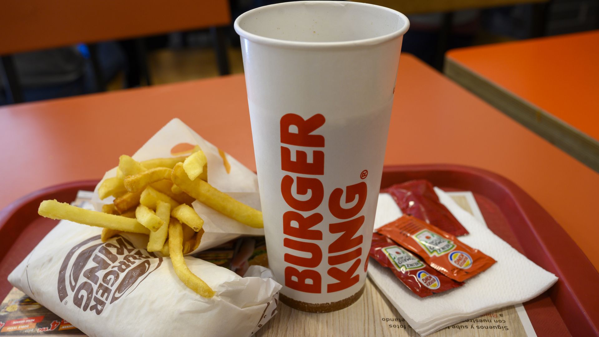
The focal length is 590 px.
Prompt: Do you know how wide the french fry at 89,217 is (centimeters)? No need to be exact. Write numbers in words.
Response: One centimetre.

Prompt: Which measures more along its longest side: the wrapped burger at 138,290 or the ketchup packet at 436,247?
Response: The wrapped burger.

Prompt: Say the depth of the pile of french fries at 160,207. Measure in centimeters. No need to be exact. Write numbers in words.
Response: Thirty-seven centimetres.

